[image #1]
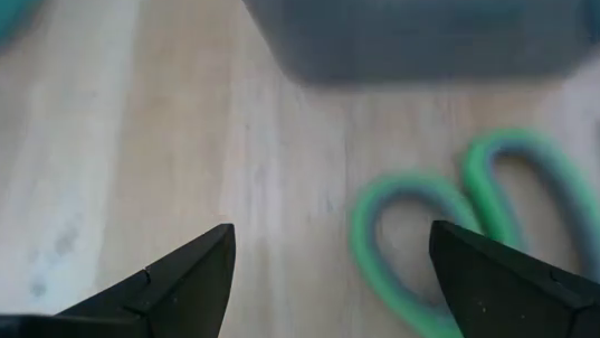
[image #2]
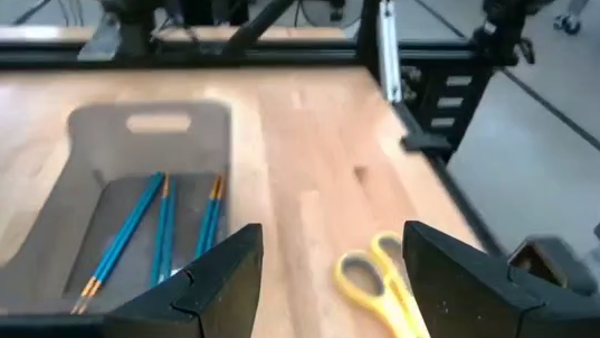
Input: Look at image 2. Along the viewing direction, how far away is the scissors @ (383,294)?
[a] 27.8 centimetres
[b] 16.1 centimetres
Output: [a]
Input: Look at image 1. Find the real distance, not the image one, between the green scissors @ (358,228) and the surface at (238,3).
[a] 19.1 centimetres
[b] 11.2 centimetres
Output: [b]
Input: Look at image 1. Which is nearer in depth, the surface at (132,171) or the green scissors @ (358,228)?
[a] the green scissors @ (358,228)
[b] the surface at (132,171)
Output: [a]
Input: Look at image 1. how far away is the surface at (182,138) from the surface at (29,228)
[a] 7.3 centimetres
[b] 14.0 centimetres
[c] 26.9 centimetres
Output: [a]
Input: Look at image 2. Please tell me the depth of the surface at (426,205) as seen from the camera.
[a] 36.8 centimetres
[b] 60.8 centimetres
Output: [a]
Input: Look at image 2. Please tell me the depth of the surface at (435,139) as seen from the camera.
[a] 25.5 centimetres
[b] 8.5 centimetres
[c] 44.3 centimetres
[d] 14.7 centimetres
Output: [c]
